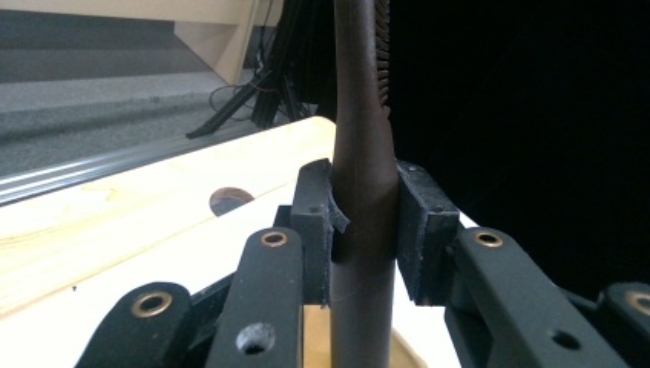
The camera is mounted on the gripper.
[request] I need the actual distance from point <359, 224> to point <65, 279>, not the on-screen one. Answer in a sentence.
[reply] The vector from point <359, 224> to point <65, 279> has a length of 0.252 metres.
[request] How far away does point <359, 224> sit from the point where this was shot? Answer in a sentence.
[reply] The range from the camera to point <359, 224> is 0.090 metres.
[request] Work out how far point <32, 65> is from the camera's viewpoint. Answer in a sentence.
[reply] Point <32, 65> is at a depth of 1.326 metres.
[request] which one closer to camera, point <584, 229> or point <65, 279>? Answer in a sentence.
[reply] Of point <65, 279> and point <584, 229>, the one nearer the lens is point <65, 279>.
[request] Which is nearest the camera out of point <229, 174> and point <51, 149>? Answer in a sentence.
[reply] Between point <229, 174> and point <51, 149>, the one more in the foreground is point <229, 174>.
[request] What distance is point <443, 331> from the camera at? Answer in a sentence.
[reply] From the viewpoint of this photo, point <443, 331> is 0.303 metres away.
